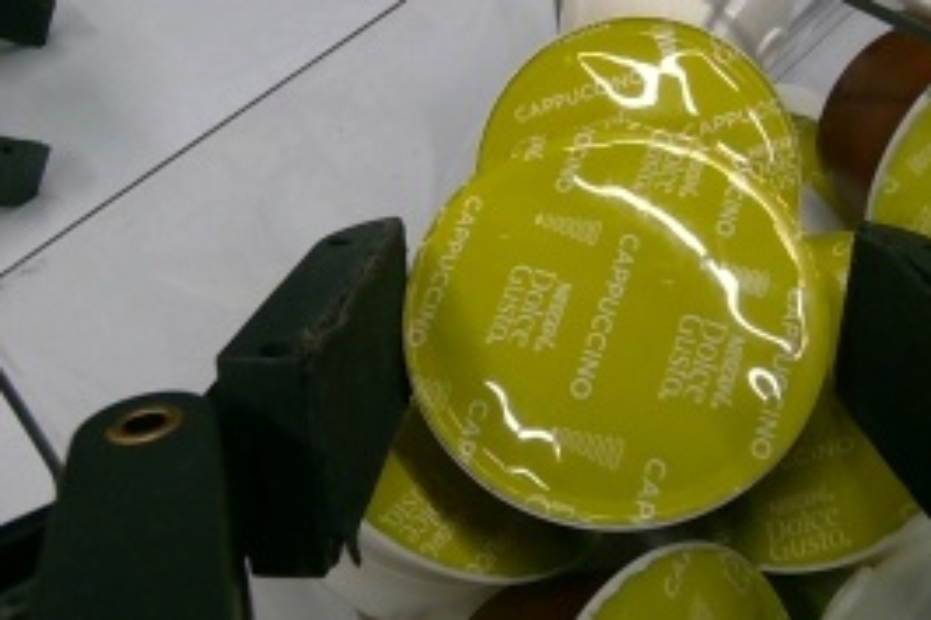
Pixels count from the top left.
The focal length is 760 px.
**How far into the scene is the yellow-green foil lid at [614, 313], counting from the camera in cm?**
Roughly 8.3 cm from the viewpoint.

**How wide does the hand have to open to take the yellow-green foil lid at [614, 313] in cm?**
Just about 4.6 cm.

